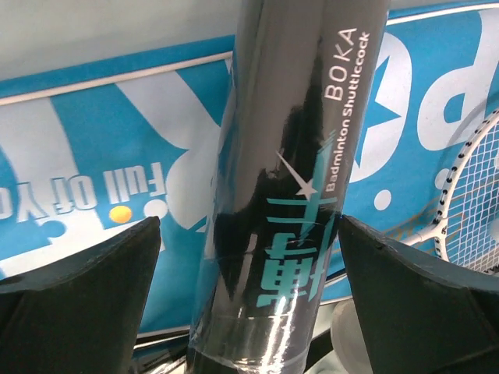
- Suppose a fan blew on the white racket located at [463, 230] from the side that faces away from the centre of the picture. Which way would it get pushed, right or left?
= left
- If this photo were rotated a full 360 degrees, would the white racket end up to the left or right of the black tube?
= right
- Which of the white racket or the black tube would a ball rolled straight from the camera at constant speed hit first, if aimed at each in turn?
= the black tube
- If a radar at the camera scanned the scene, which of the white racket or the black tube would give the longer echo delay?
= the white racket
